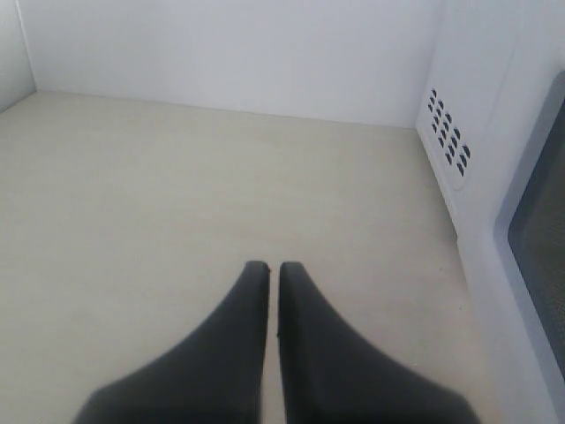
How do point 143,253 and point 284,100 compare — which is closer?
point 143,253

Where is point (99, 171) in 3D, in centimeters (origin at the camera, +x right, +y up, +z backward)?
(-21.0, 2.4, -50.6)

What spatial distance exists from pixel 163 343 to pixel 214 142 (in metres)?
0.321

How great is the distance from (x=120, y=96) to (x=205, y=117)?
0.149 metres

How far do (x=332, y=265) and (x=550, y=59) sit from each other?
22.5cm

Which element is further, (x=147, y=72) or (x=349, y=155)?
(x=147, y=72)

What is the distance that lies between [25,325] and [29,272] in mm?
59

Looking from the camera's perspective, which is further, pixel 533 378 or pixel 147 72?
pixel 147 72

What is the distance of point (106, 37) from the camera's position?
635mm

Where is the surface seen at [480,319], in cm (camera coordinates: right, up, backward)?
(15.4, -9.8, -33.8)

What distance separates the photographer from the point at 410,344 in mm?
322

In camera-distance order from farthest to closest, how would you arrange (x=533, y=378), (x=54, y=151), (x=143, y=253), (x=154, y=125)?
(x=154, y=125), (x=54, y=151), (x=143, y=253), (x=533, y=378)

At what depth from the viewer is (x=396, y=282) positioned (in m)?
0.376

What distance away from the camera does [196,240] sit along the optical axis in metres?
0.409

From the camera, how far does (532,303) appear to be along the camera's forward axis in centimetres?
28.0

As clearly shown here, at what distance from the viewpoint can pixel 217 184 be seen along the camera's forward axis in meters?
0.495

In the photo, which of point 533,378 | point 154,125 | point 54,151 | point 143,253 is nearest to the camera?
point 533,378

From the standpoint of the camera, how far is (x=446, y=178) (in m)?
0.445

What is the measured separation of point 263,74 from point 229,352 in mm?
590

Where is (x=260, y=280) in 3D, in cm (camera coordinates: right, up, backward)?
(-0.5, -2.0, -10.1)

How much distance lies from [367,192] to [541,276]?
0.234 metres

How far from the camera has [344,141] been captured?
1.978ft

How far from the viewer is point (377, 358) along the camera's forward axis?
0.065m
